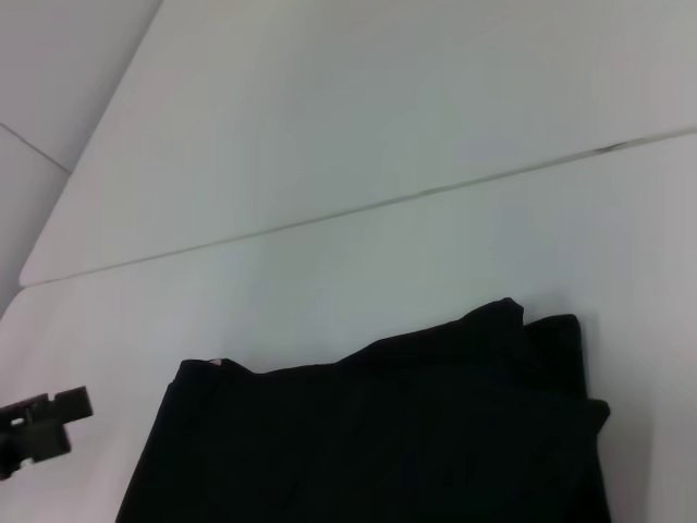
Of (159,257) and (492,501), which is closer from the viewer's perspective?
(492,501)

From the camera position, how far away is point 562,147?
0.372 m

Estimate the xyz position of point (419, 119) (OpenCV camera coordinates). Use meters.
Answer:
(0.045, -0.102, 0.468)

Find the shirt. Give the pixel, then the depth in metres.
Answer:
(380, 437), 0.333 metres

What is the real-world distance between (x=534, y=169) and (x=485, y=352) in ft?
0.389

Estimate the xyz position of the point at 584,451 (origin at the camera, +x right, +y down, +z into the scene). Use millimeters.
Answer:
(91, 75, 265)

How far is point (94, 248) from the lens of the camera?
69.9 centimetres

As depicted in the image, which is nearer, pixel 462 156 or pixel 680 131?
pixel 680 131

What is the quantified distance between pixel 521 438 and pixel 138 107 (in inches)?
28.06

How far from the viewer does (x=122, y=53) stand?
0.955m

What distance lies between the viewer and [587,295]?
12.33 inches

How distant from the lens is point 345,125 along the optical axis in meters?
0.524

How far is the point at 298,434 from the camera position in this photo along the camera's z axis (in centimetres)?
36.7

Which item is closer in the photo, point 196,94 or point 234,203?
point 234,203

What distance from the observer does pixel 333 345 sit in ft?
1.312

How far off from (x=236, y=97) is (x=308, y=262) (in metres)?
0.293

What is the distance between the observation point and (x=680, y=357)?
0.895 feet

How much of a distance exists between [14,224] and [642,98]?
2.449ft
